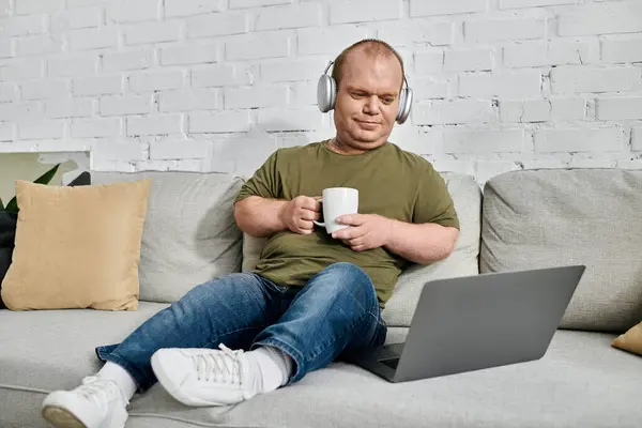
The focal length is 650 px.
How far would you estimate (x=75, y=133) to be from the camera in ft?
8.13

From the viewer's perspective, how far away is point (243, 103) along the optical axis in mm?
2213

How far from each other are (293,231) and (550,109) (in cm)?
87

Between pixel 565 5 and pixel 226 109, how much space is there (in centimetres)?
111

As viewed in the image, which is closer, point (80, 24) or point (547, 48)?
point (547, 48)

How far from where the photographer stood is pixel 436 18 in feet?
6.50

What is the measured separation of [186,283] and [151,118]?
81 cm

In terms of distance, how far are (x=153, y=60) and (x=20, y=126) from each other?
657 mm

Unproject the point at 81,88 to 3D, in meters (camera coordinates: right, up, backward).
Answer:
(-0.90, 0.48, -2.46)

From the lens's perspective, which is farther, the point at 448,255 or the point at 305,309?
the point at 448,255

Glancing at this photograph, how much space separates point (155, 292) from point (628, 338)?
1192 millimetres

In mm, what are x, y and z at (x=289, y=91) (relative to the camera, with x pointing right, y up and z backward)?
(-104, 404, -2152)

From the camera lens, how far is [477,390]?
1.04 m

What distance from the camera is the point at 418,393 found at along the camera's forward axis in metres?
1.03

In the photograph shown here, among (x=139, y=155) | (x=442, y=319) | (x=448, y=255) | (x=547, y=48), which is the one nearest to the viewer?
(x=442, y=319)

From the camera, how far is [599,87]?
1.82 metres

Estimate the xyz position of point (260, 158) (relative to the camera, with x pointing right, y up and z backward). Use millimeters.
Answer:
(-202, 185, -2184)

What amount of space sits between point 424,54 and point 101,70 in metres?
1.22

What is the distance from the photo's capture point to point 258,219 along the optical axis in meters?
1.58

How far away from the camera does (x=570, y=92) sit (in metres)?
1.85

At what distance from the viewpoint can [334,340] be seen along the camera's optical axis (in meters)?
1.15

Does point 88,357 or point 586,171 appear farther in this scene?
point 586,171

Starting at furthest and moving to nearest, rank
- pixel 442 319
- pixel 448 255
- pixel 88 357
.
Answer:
1. pixel 448 255
2. pixel 88 357
3. pixel 442 319
